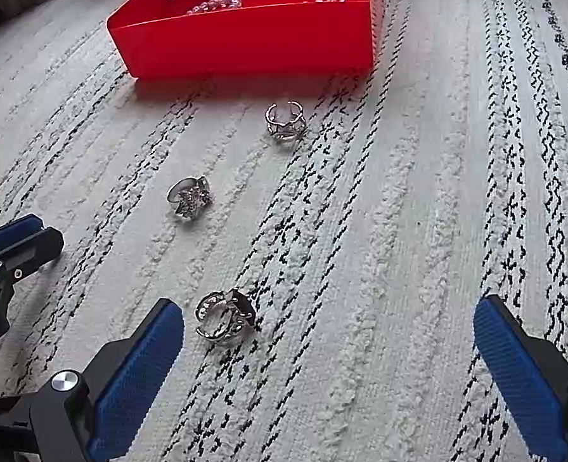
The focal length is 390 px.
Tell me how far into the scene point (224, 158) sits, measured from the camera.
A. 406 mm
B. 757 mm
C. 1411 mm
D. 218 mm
D
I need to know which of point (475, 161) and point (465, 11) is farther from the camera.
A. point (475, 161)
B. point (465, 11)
B
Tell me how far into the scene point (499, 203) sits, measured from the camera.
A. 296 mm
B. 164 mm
B
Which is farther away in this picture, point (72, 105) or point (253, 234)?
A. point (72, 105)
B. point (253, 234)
A
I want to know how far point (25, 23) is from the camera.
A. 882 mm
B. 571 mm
B
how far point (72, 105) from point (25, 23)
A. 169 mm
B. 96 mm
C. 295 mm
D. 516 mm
D
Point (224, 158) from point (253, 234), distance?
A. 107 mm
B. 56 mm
B
